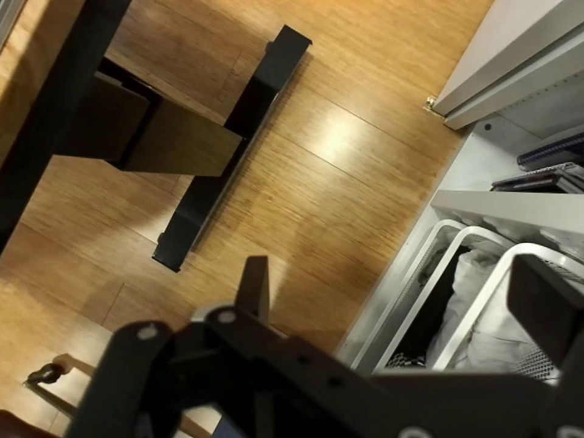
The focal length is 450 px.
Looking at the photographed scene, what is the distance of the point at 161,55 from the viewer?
1080 millimetres

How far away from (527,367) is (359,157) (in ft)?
2.228

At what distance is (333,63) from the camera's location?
1.036 metres

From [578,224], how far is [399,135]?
67.6 centimetres

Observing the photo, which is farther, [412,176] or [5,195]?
[412,176]

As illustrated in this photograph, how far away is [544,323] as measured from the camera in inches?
5.27

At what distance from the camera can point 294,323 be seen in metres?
1.100

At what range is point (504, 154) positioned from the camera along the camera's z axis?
3.168 feet

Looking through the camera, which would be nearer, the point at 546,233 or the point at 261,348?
the point at 261,348

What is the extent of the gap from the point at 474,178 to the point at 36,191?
1067mm

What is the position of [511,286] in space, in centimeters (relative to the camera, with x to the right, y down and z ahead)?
(7.9, 2.4, 15.7)

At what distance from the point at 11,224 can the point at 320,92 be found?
0.788 metres

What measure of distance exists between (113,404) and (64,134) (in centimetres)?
33.4

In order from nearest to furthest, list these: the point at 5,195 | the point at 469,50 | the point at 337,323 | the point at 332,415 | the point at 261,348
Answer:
1. the point at 332,415
2. the point at 261,348
3. the point at 5,195
4. the point at 469,50
5. the point at 337,323

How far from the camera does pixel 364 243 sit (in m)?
1.062

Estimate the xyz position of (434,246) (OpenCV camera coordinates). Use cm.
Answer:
(27.8, 5.3, 86.3)

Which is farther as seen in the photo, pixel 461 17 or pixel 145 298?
pixel 145 298

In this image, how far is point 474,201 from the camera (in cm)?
67.5

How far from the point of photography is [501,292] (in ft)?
1.589

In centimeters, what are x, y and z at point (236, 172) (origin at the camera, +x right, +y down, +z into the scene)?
(-13.2, -11.1, 106.6)

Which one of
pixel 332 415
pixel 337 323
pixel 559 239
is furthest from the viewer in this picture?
pixel 337 323

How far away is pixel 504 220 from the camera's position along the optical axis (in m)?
0.542

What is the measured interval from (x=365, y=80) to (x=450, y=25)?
223 millimetres
